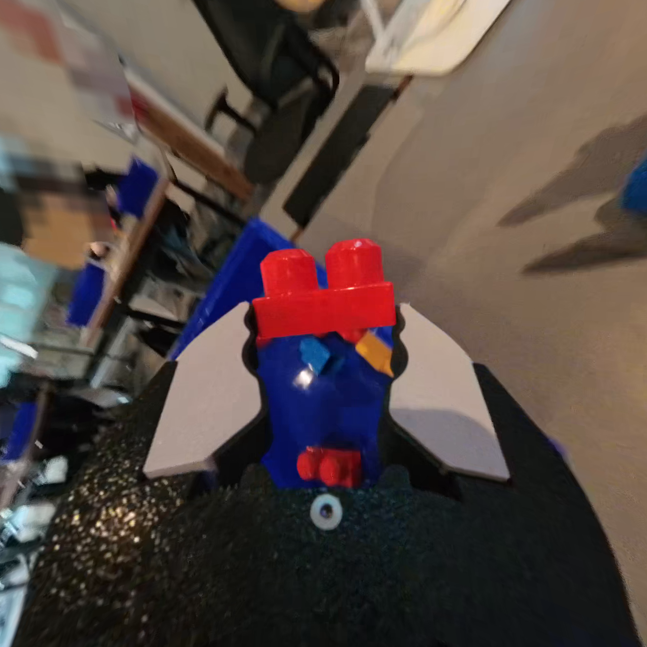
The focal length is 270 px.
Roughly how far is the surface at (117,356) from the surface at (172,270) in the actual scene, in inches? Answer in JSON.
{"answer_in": 108.6}
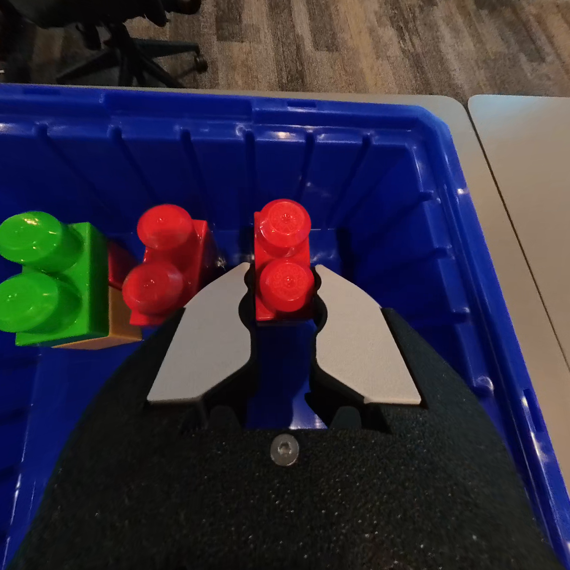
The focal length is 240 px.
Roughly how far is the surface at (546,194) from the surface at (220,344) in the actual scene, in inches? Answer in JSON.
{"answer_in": 14.7}
